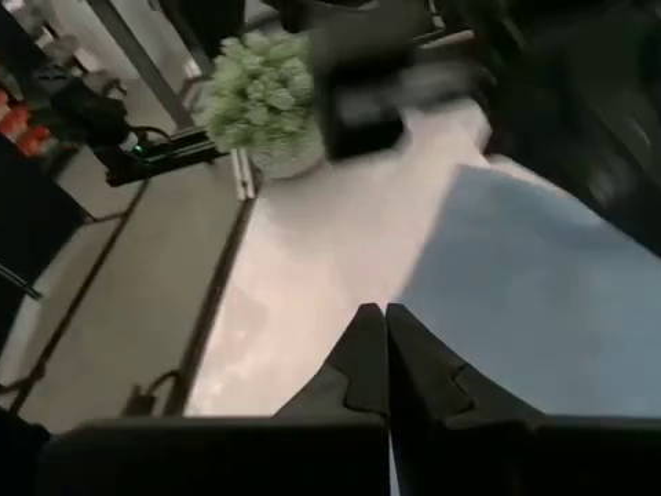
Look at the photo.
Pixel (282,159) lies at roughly 44.8 cm from the camera.
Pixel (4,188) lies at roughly 204.2 cm from the camera.
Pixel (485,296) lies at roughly 30.6 cm from the camera.
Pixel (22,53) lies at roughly 56.0 cm from the camera.
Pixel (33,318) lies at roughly 197.3 cm from the camera.
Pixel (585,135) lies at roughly 14.0 cm from the camera.
